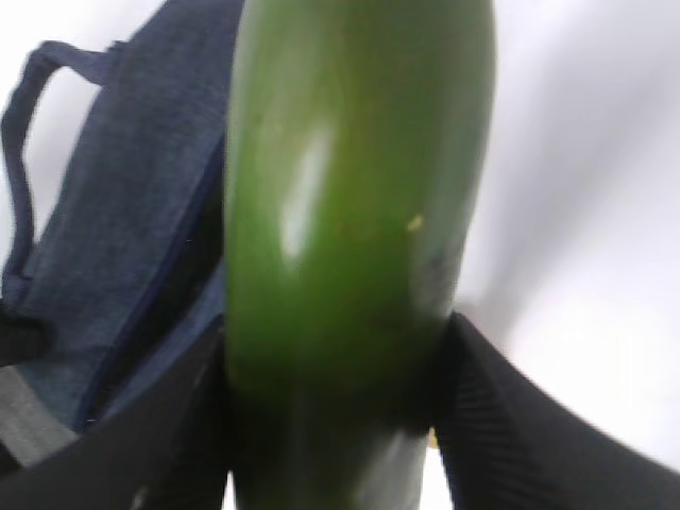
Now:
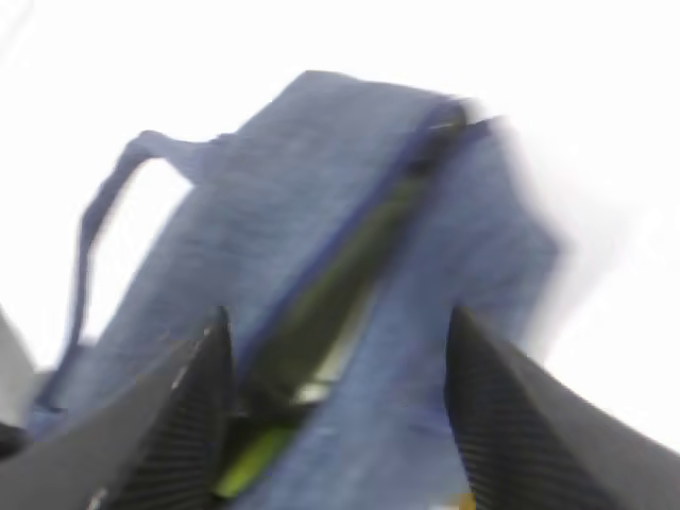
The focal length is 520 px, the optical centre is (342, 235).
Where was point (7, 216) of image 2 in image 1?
out of view
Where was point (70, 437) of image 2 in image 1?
on the gripper
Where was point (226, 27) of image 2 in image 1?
out of view
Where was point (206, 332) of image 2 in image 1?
on the gripper
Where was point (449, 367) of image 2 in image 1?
on the gripper
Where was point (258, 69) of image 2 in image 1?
[119, 27]
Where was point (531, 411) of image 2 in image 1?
on the gripper
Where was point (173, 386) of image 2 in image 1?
on the gripper
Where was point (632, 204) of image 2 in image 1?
hidden
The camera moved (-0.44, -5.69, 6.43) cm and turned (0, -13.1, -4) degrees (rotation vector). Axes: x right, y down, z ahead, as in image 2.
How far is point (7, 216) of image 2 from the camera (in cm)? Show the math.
Match in image 1: out of view, so can't triangulate
Depth ≈ 63.0 cm
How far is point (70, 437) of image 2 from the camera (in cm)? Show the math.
Match in image 1: it moves with the camera, so can't triangulate
Depth ≈ 7.3 cm
